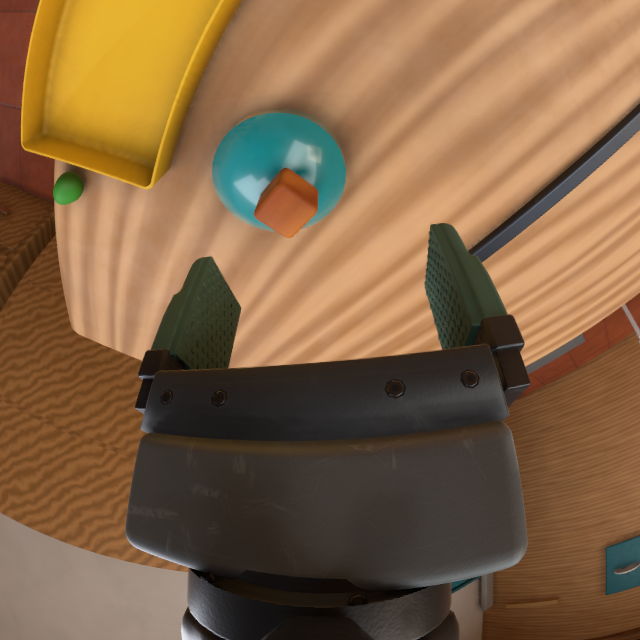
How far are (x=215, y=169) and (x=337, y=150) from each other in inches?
3.46

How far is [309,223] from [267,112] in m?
0.09

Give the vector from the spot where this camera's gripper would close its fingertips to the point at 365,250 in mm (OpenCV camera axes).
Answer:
(42, -43, 139)

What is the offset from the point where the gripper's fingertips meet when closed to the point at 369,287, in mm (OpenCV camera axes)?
(52, -12, 178)

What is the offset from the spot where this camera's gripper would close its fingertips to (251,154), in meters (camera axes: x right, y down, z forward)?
(-0.045, -0.082, 0.030)

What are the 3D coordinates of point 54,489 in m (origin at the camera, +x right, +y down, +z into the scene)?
(-0.746, 0.476, 0.460)

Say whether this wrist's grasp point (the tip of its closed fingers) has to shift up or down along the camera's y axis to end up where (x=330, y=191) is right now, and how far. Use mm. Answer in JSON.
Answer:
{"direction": "up", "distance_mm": 68}

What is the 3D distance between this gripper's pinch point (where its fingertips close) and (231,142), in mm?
118

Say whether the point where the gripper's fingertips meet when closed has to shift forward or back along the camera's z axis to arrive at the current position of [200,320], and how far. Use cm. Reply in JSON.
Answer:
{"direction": "back", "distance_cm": 2.2}

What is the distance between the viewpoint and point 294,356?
16.71 inches

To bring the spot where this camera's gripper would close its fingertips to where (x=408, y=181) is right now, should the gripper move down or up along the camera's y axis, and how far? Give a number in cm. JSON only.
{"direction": "up", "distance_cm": 8.9}

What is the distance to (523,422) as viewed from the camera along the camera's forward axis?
2.60 metres

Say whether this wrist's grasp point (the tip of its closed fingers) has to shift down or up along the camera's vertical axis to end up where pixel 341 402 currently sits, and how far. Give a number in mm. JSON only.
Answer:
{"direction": "down", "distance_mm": 41}

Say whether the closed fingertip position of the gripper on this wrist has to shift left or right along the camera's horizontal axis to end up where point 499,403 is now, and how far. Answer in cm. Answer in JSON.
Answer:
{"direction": "right", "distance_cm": 3.8}

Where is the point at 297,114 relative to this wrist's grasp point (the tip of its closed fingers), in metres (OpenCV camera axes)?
(-0.016, -0.112, 0.027)

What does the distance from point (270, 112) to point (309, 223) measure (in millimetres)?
92

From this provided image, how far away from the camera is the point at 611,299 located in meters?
0.30

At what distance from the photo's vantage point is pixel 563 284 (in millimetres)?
286

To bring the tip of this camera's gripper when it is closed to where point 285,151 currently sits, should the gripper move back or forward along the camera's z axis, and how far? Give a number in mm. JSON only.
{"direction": "forward", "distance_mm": 29}

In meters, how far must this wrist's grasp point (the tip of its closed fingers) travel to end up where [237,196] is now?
0.10
